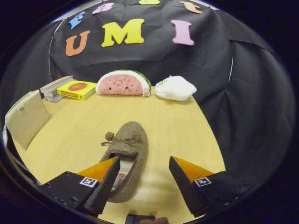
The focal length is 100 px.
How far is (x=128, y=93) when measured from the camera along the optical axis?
1.673 feet

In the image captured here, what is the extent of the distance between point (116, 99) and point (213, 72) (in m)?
0.763

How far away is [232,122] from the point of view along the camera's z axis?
0.573 m

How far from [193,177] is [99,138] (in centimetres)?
28.9

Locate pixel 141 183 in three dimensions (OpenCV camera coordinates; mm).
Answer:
(-17, 185, 170)

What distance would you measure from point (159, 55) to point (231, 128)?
2.788ft

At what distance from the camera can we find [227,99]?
2.082ft

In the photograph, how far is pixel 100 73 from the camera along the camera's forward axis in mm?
725

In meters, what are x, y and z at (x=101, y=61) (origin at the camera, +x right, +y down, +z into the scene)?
(-0.394, -0.490, 0.663)

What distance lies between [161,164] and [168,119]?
20.0cm

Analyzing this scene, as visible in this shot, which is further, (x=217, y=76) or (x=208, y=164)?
(x=217, y=76)

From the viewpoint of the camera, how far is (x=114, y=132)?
1.009ft

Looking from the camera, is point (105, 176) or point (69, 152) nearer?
point (105, 176)

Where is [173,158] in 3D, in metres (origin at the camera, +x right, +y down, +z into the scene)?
(0.037, 0.080, 0.133)

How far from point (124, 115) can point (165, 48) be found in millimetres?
631

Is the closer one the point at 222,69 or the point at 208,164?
the point at 208,164

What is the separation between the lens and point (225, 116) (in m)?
0.653

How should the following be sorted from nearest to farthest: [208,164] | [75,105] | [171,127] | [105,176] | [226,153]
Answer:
[105,176] → [208,164] → [171,127] → [75,105] → [226,153]

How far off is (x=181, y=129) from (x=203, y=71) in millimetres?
641

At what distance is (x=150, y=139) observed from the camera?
0.288 meters

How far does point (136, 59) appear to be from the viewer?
2.168ft

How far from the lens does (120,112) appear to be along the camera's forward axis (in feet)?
1.312

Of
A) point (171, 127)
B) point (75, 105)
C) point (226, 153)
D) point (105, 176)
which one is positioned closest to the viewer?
point (105, 176)
